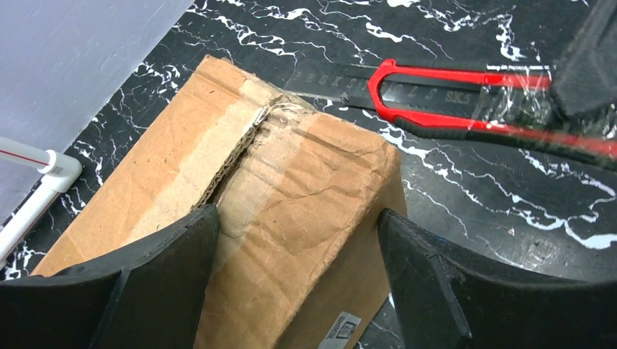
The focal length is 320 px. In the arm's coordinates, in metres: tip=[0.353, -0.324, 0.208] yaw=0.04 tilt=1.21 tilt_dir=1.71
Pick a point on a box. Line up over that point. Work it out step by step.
Box: at (296, 172)
Spot straight below the gripper: (297, 214)
Gap right in the image ≈ 0.005 m
Gap up in the image ≈ 0.014 m
Image right, in the arm's axes = (cos(yaw), sin(yaw)) = (cos(0.04), sin(0.04)) = (0.999, 0.040)
Image up, in the arm's axes = (-sin(yaw), cos(yaw)) = (-0.040, 0.999)
Move = gap right * image right + gap up * image up = 0.005 * (0.999, 0.040) + 0.014 * (-0.040, 0.999) = (0.004, 0.014) m
Target = tip + move = (0.353, -0.324) + (0.004, 0.014) = (0.357, -0.310) m
Length of the move = sqrt(0.004^2 + 0.014^2) = 0.015 m
Lined up before moving (within 0.02 m)? 0.015 < 0.02, so yes
